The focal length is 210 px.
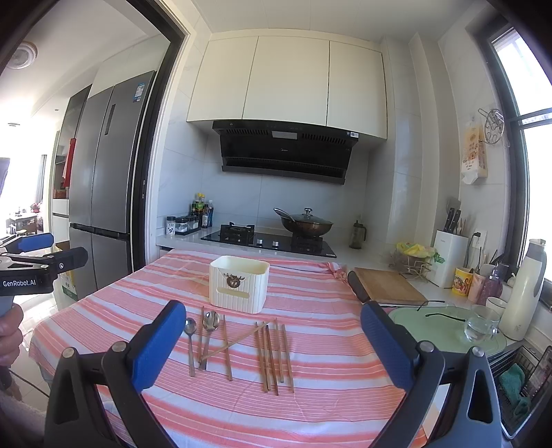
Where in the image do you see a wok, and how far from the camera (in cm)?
[304,222], 116.1 cm

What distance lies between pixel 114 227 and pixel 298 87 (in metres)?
1.43

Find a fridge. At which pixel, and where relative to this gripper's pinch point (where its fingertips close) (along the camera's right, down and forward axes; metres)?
(104, 193), offset (-1.087, -0.326, 0.896)

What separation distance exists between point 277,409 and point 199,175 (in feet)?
5.25

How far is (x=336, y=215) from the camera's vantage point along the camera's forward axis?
5.037 feet

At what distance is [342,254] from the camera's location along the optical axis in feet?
3.91

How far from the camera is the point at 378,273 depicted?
2.671ft

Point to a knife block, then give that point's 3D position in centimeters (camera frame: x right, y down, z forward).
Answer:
(449, 262), at (78.7, 10.8, 69.5)

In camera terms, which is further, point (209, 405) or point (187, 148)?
point (187, 148)

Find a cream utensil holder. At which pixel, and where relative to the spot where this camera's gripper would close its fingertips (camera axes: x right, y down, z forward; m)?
(239, 288), offset (-0.093, 0.104, 0.443)

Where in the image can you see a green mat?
[445, 327]

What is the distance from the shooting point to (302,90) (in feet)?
3.45

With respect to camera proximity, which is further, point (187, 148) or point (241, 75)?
point (187, 148)

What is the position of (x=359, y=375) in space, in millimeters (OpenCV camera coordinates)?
(183, 289, 349)

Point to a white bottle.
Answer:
(524, 289)

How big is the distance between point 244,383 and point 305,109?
1.30 m

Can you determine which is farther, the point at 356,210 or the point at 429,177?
the point at 356,210

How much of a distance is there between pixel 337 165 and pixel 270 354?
126.7cm

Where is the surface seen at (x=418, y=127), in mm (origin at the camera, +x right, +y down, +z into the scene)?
(864, -657, 903)

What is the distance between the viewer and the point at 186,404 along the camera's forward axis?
0.24 meters

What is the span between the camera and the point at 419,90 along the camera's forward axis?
2.734 ft

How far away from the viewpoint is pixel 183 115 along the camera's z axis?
1.10 metres

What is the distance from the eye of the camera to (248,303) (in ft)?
1.89
